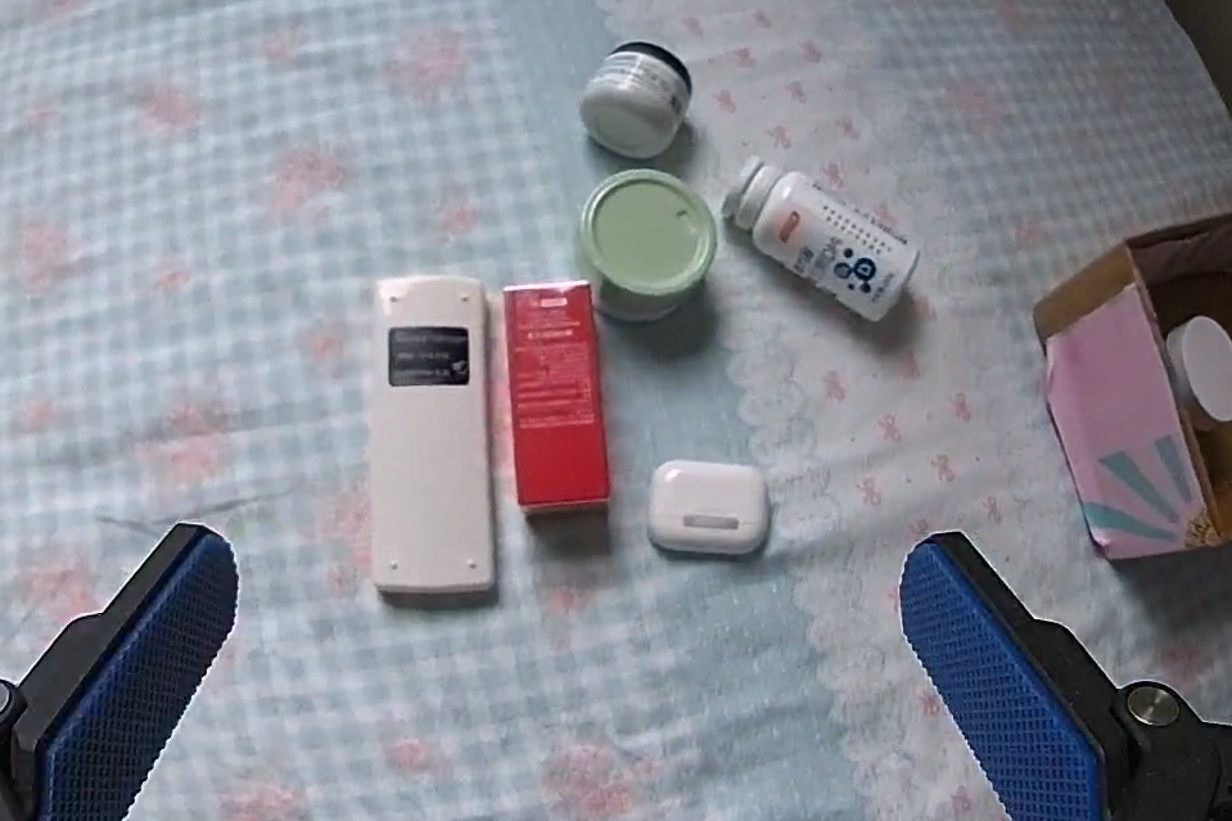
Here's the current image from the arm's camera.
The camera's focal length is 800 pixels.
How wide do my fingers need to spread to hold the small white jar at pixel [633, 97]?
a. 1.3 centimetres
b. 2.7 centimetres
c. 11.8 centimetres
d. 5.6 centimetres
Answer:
d. 5.6 centimetres
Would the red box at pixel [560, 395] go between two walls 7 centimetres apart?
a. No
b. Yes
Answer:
b. Yes
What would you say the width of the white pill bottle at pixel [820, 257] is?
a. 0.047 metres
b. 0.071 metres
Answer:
a. 0.047 metres
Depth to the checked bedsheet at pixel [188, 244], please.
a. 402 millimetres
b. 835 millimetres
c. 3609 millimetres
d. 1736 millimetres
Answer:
a. 402 millimetres
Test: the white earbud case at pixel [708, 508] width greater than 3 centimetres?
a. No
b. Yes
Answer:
b. Yes
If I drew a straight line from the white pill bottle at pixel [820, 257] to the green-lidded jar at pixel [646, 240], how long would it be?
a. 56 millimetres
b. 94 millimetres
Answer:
b. 94 millimetres
